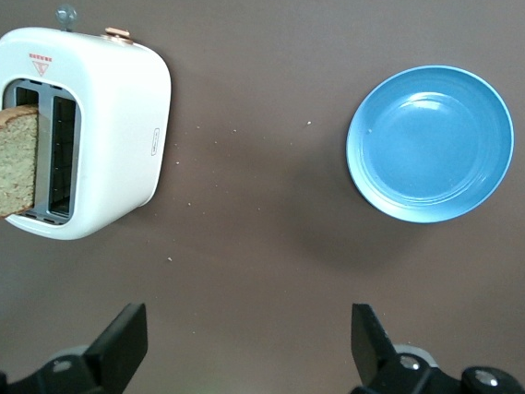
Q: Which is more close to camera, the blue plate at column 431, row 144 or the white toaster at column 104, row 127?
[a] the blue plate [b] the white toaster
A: b
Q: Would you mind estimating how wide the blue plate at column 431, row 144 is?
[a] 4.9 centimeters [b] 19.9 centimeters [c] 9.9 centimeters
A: b
